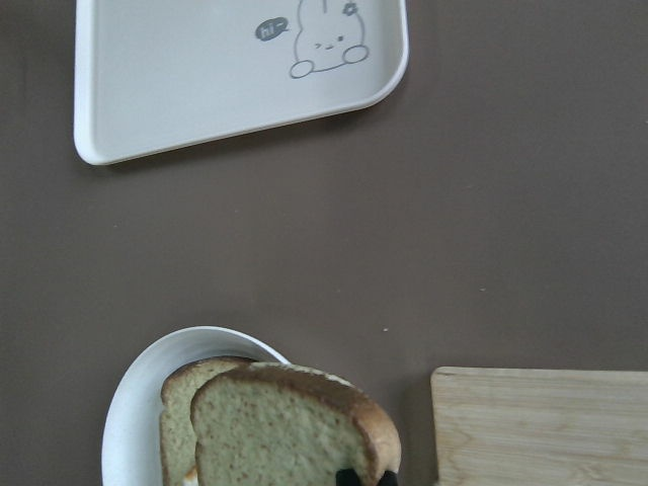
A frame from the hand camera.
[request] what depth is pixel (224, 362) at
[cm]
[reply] 32.2 cm
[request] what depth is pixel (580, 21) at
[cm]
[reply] 26.1 cm
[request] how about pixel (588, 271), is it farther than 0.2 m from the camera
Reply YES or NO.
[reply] YES
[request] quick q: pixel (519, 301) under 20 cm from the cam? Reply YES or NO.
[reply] NO
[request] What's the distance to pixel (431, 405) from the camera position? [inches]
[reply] 11.0 in
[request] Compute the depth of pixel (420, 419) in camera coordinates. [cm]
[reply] 28.0 cm
